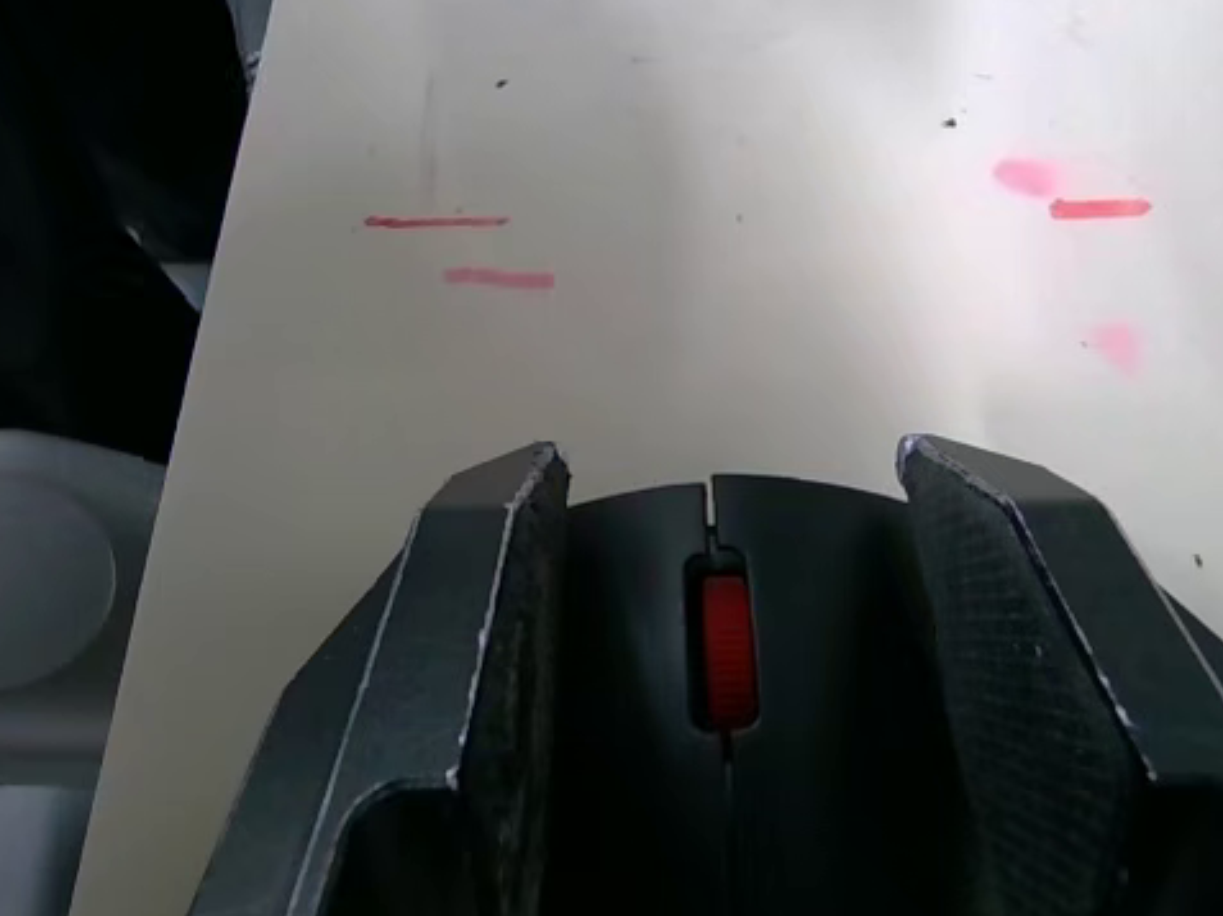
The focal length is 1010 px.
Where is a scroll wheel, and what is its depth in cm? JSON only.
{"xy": [729, 632], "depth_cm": 9.0}
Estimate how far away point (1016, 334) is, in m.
0.129
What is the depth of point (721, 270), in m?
0.137
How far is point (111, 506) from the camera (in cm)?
28.4
